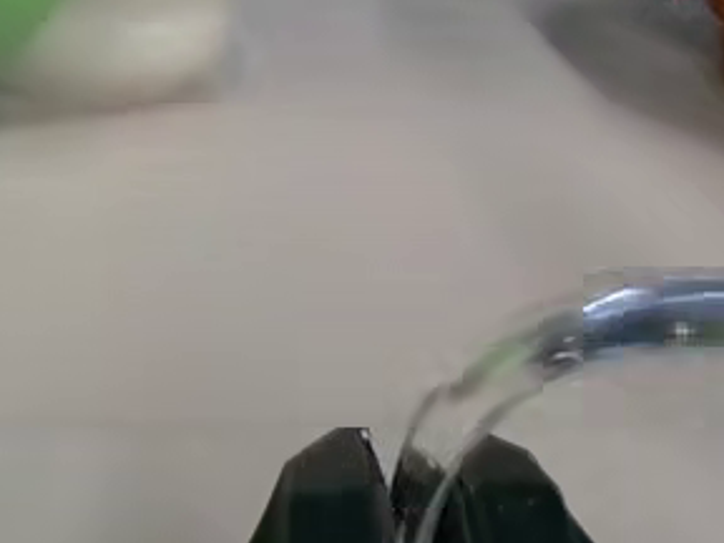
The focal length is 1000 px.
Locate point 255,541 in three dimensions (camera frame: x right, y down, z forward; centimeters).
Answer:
(-0.8, 2.1, 7.4)

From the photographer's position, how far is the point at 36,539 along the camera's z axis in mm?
157

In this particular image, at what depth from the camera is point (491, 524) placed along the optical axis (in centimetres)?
7.3

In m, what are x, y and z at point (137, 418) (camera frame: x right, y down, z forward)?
(-0.044, 0.029, 0.190)

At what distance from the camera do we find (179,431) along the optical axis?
18.9cm

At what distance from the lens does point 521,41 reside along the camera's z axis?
0.478 meters

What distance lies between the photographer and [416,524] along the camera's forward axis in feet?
0.260

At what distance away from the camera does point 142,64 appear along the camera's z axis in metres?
0.281

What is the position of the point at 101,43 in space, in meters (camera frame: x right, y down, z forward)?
(-0.070, -0.060, 0.270)

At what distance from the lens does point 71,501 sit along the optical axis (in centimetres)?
16.7

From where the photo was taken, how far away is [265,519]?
75 millimetres

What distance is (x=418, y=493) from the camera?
80mm
